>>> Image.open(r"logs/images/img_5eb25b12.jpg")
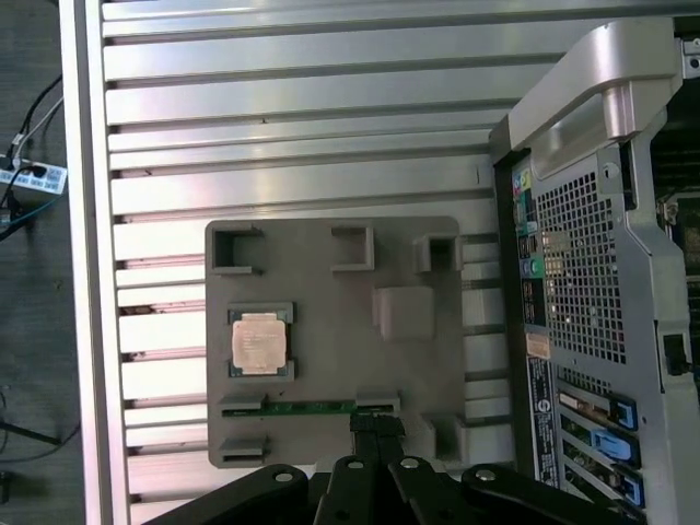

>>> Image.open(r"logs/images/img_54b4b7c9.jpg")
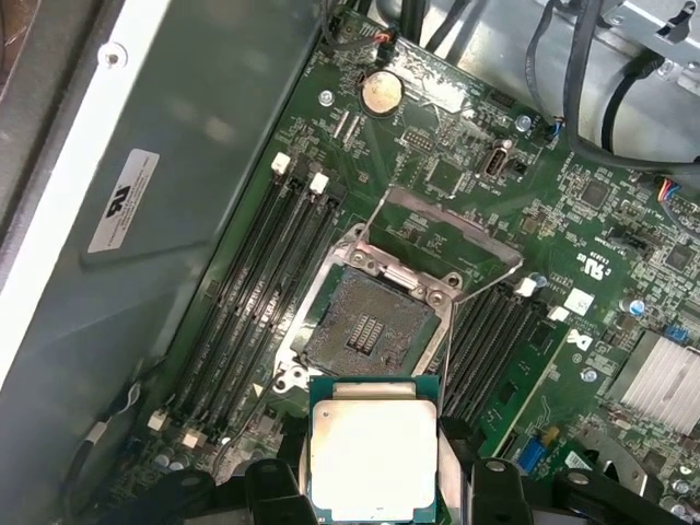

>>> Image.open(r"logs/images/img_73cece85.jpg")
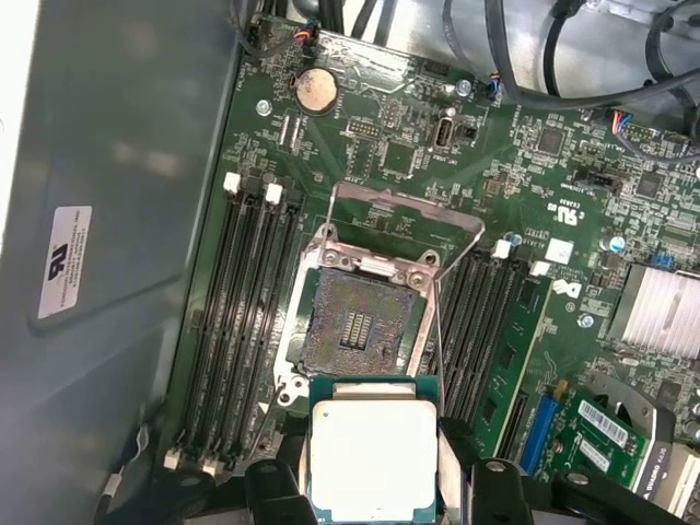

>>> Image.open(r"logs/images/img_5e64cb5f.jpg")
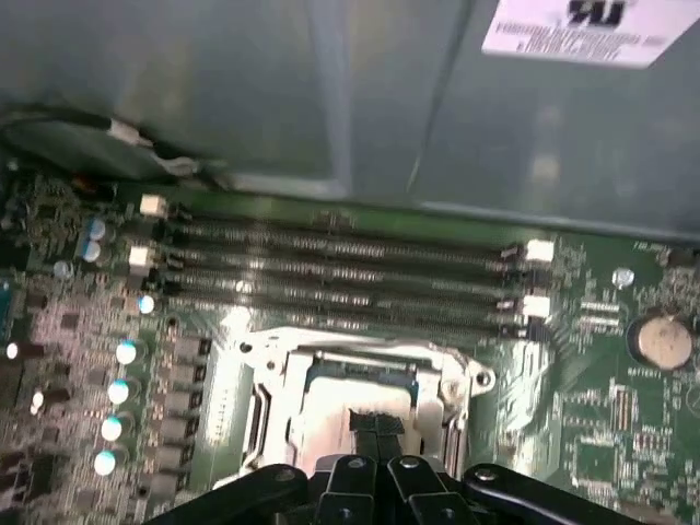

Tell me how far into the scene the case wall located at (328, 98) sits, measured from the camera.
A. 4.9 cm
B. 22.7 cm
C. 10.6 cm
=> C
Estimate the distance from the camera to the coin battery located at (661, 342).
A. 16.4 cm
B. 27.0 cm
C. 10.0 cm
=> A
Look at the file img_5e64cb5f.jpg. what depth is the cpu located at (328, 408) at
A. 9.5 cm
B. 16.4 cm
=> B
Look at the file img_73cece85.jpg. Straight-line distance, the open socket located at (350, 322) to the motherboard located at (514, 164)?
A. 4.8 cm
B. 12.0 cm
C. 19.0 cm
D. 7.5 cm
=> B
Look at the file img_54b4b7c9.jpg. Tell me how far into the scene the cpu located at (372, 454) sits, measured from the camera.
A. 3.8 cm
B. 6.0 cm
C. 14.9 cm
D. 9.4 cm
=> C
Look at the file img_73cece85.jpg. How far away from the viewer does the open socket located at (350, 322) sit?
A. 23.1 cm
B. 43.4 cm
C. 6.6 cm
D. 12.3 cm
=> A
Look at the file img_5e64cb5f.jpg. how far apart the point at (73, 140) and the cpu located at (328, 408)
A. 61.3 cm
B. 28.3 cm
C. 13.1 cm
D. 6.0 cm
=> C
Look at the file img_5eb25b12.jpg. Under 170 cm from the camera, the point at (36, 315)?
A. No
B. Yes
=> B
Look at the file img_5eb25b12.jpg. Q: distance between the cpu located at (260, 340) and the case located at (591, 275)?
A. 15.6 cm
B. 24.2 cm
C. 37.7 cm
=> B
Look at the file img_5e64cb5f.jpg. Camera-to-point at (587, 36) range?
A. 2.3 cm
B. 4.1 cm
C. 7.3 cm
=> C
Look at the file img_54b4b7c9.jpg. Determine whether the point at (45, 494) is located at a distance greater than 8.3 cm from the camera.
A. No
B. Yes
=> B
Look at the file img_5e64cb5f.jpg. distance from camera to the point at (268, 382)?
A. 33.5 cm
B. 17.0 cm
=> B
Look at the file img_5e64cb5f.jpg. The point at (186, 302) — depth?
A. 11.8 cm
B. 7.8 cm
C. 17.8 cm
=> C
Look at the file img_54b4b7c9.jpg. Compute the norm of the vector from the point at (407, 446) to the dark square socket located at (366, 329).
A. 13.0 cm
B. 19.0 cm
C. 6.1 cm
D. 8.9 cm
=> D
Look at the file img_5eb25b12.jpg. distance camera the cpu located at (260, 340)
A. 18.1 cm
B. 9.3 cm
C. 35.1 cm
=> C
